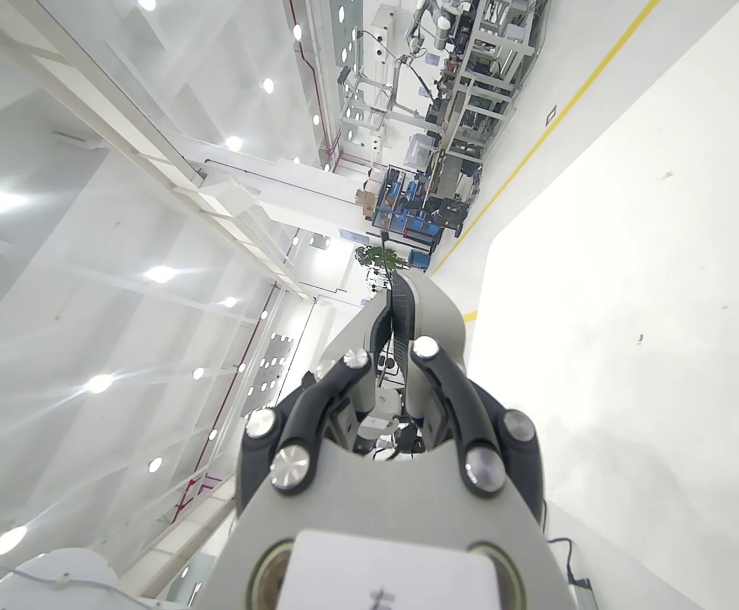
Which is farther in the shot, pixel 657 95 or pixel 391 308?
pixel 657 95

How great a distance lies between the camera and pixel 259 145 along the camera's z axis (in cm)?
580.4

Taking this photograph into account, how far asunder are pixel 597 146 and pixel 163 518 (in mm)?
9173

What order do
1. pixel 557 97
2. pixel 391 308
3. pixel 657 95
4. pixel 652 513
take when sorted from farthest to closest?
pixel 557 97 → pixel 657 95 → pixel 652 513 → pixel 391 308

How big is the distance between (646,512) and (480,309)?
549 millimetres

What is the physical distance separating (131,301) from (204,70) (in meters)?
4.051

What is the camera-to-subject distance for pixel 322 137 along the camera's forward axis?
285.78 inches

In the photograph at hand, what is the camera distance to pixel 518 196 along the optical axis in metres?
2.418

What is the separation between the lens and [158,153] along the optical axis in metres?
3.792

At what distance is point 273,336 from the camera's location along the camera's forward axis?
25.023 ft

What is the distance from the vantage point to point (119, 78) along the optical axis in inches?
133.80

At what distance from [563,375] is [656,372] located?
13.1cm

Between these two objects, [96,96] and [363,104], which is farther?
[363,104]

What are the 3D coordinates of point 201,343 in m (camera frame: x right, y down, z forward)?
(-4.318, 1.315, 5.816)

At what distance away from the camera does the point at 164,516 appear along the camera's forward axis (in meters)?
5.637

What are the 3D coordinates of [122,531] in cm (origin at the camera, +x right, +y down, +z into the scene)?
(-499.2, 454.7, 470.6)

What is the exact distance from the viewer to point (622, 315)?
0.324 metres

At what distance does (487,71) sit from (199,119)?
4.824m

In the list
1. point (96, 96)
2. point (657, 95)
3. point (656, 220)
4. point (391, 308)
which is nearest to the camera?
point (391, 308)

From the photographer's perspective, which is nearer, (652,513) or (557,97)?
(652,513)

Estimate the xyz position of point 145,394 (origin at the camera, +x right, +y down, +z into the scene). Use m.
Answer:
(-4.530, 1.999, 4.731)

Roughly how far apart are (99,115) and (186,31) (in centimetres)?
204.7

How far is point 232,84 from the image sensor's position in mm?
4869
